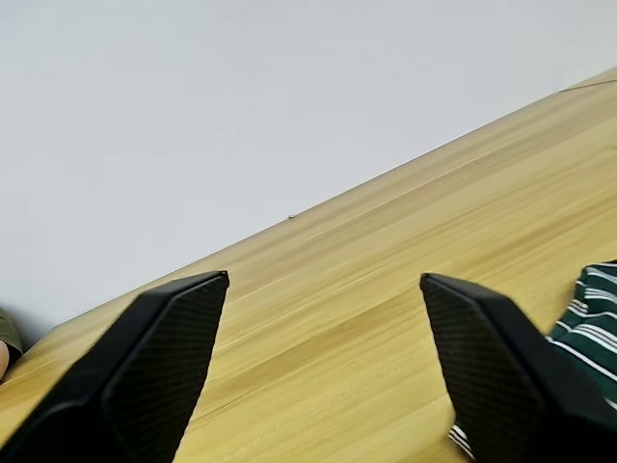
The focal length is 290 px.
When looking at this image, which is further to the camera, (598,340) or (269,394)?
(269,394)

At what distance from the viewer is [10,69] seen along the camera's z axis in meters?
0.54

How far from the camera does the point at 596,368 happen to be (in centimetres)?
18.0

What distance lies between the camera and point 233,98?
0.64 m

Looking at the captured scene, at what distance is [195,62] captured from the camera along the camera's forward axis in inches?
23.55

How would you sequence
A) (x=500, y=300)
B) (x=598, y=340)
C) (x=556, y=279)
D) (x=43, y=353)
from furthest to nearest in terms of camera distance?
(x=43, y=353) > (x=556, y=279) > (x=598, y=340) > (x=500, y=300)

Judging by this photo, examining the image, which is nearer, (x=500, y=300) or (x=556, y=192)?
(x=500, y=300)

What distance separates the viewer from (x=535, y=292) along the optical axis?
0.832ft

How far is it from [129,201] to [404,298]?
656 mm

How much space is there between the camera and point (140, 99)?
1.990 feet

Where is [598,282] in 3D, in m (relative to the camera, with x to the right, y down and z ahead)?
(0.224, 0.024, 0.227)

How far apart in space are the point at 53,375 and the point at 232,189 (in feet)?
1.59

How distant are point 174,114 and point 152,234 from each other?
28.2 centimetres

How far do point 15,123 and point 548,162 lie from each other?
3.236 feet

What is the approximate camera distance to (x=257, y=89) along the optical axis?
63.6cm

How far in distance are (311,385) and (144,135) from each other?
639mm

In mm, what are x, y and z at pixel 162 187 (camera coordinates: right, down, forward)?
(-349, -148, 676)

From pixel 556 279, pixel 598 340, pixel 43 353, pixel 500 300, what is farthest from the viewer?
pixel 43 353

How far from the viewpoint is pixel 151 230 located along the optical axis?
706 mm

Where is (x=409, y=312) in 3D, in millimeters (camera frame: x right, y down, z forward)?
(96, 60, 291)

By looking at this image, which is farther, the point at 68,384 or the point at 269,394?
the point at 269,394

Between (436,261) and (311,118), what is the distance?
0.49 m

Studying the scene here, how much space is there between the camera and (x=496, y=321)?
0.204ft
